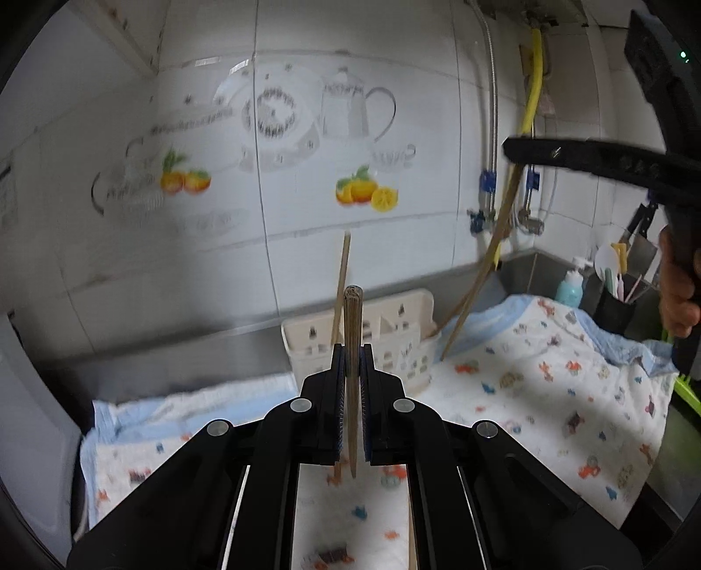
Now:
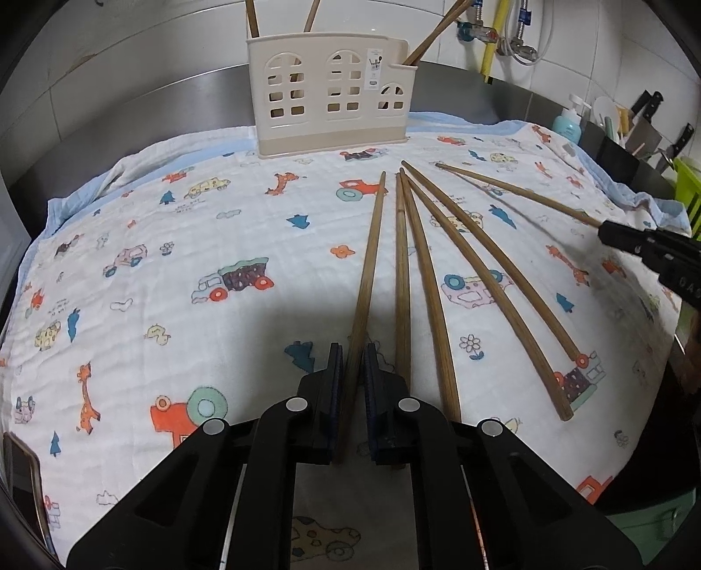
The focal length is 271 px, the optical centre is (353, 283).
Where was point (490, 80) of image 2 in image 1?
[499, 265]
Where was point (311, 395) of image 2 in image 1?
on the gripper
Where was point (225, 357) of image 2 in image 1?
out of view
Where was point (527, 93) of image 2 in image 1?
[532, 255]
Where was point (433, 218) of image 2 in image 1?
hidden
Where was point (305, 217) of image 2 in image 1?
[363, 509]
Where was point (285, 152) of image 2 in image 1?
hidden
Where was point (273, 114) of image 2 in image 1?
hidden
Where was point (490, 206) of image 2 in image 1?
hidden
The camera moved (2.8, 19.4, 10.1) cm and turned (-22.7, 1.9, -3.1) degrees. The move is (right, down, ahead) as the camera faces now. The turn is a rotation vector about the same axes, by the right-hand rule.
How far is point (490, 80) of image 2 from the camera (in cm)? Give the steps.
Same point in image 1: (499, 265)
Lens distortion: too large to triangulate
Estimated depth ≈ 38.6 cm
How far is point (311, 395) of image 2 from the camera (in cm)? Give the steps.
Same point in image 1: it moves with the camera, so can't triangulate
Estimated depth ≈ 8.7 cm
